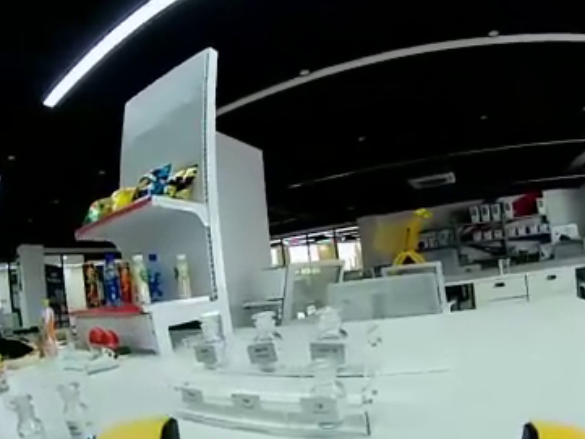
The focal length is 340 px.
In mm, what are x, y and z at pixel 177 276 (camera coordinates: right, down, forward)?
(-478, 219, 1341)

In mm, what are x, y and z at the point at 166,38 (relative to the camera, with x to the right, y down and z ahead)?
(-1085, -1499, 2401)

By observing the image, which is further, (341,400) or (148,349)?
(148,349)

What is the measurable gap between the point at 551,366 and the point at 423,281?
0.818 m

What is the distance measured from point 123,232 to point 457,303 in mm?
2357

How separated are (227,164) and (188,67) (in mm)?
2124

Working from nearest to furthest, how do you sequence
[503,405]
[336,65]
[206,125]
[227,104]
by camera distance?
[503,405], [206,125], [336,65], [227,104]

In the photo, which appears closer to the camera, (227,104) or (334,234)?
(227,104)

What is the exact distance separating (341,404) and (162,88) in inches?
70.82

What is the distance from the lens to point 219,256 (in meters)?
1.399

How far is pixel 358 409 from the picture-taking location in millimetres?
365

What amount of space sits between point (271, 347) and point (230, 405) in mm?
110

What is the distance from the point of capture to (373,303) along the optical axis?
4.193 ft

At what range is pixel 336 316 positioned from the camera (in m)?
0.458

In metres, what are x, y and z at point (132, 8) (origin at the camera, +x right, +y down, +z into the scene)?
(-1.047, -1.323, 1.666)

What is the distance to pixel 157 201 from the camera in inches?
46.27

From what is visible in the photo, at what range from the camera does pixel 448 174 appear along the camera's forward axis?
5.344 m

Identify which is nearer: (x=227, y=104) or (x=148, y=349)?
(x=148, y=349)

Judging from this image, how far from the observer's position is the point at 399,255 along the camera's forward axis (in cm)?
270.2

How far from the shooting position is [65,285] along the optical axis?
7.224m

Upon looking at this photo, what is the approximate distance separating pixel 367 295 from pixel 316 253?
451.4 centimetres

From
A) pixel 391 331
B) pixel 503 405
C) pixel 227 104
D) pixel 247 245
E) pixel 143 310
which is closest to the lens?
pixel 503 405

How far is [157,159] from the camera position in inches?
63.81
